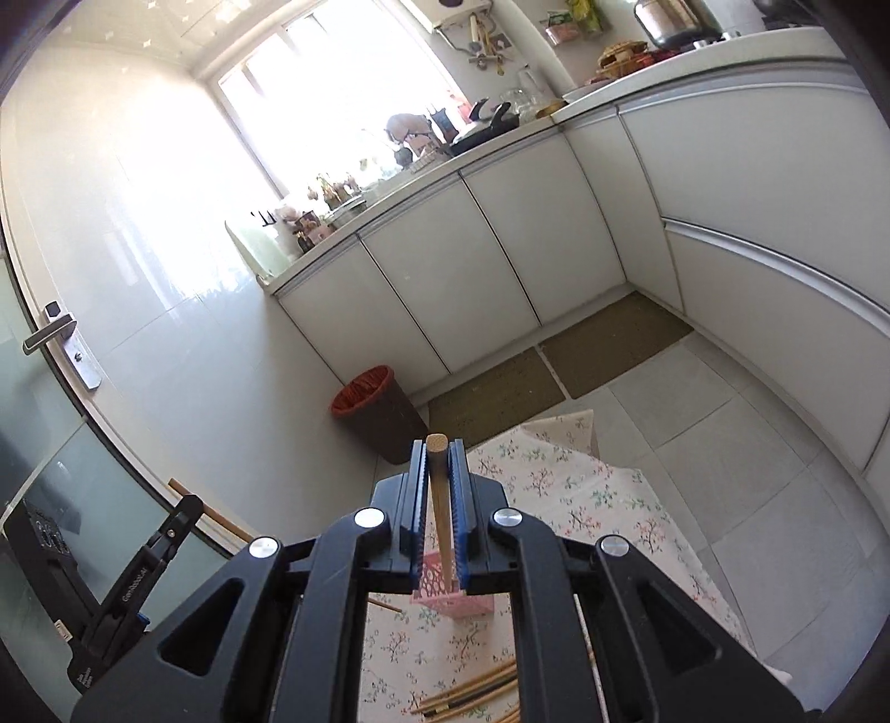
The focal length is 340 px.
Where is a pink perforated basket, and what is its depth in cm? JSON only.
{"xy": [452, 603], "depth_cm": 36.1}
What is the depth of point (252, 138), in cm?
138.1
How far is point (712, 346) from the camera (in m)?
0.788
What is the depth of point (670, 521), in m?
0.371
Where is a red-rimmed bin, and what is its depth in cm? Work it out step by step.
Pixel: (372, 405)
Endpoints: (362, 440), (403, 390)
Apparent span = √((403 - 362)² + (440 - 390)²) = 65 px
Physical span ≈ 22.5 cm
Depth = focal length · physical span / apparent span = 340 · 22.5 / 65 = 117.7 cm
